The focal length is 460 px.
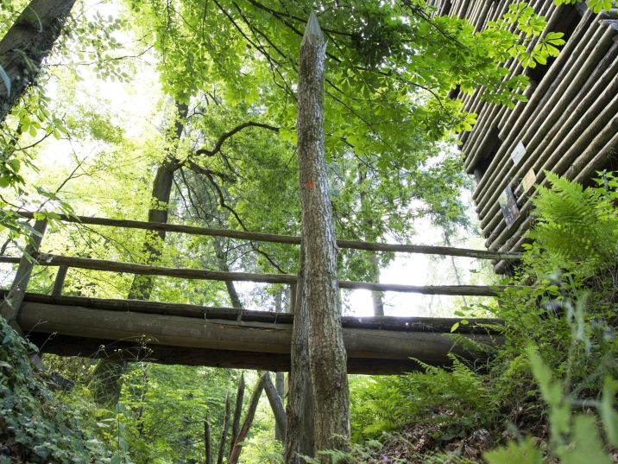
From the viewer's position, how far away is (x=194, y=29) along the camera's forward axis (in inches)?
281

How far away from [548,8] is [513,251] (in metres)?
4.37

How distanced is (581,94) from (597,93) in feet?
1.34

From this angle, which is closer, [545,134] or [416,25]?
[416,25]

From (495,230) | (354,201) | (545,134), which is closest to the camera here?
(545,134)

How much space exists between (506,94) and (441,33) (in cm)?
111

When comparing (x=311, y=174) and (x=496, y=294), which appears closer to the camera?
(x=311, y=174)

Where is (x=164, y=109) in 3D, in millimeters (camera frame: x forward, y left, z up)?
(13406, 4281, 3625)

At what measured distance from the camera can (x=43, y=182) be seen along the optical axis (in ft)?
34.2

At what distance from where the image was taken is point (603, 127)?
6963 mm

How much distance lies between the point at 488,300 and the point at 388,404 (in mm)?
3913

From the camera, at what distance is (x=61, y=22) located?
4.59 meters

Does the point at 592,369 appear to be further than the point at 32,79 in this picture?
No

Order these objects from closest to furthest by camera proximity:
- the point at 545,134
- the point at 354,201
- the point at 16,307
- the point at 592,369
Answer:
the point at 592,369
the point at 16,307
the point at 545,134
the point at 354,201

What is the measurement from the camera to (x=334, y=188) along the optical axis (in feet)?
50.0

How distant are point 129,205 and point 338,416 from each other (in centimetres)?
900

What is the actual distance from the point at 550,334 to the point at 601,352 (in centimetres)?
93

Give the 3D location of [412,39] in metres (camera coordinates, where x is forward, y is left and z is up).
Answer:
(5.45, -1.21, 2.28)

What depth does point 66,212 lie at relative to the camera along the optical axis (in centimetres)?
314

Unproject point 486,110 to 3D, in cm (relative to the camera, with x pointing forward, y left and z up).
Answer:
(1068, -404, 279)

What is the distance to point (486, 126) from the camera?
1066cm

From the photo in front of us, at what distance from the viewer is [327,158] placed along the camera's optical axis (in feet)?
24.5

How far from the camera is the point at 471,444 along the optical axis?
3483mm
